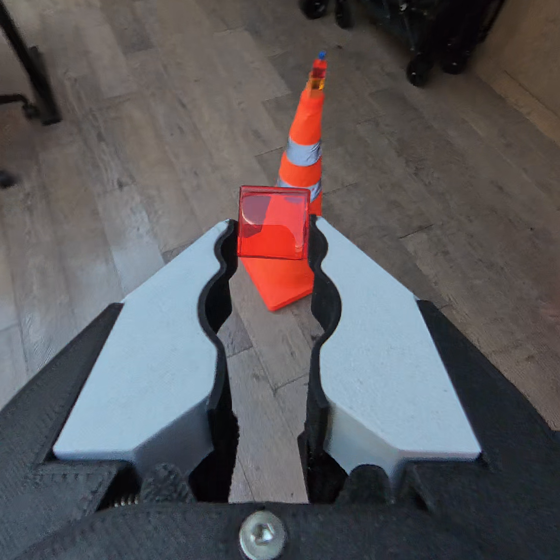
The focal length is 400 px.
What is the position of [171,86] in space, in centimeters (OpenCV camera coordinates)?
(-51.6, -93.9, 184.2)

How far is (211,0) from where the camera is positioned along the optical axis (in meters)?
2.185

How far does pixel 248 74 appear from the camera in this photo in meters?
1.903

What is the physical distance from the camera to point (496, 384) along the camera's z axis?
0.076 meters

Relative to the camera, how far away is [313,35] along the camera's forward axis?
2067 millimetres

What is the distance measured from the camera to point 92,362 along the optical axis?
0.080 m

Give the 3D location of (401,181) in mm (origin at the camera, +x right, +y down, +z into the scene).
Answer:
(504, -418, 1633)

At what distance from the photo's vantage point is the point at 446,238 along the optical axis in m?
1.516

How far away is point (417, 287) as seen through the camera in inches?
55.68

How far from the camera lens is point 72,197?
1.536 m

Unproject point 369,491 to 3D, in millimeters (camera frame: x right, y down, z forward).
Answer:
(13, 30, 60)

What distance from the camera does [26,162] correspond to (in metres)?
1.607
